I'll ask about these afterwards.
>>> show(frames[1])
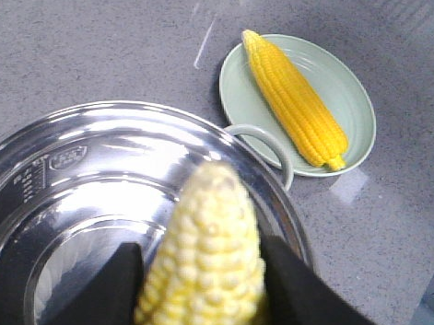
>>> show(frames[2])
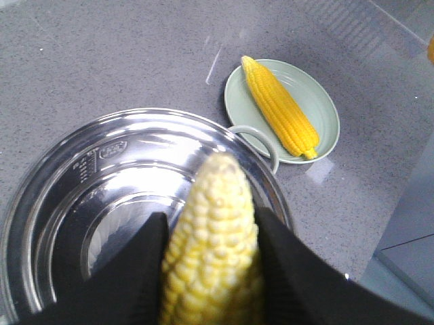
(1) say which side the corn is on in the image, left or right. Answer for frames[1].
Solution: right
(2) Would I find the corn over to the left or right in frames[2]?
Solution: right
